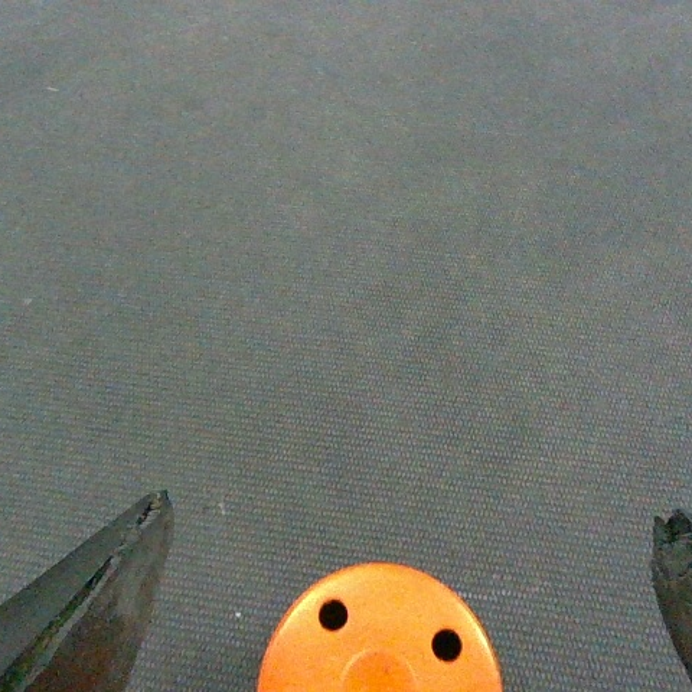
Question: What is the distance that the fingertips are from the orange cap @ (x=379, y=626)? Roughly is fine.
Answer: 0.03 meters from the fingertips.

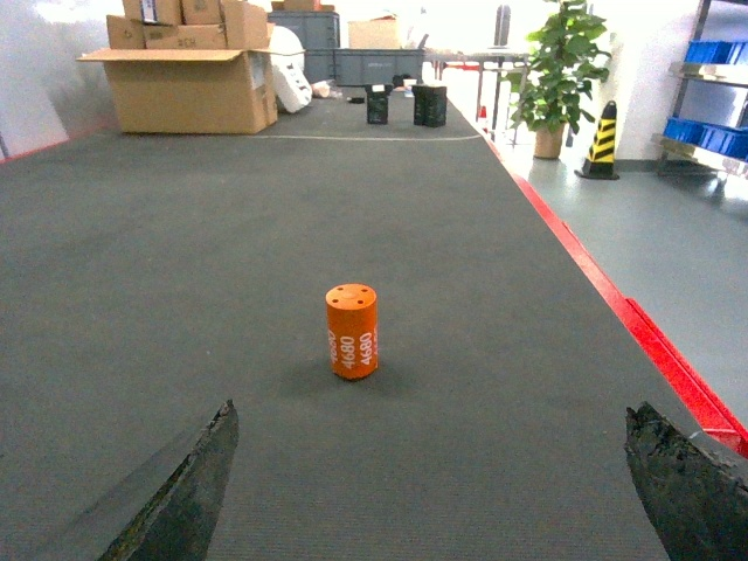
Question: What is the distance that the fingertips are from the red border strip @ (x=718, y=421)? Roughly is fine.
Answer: 0.41 meters from the fingertips.

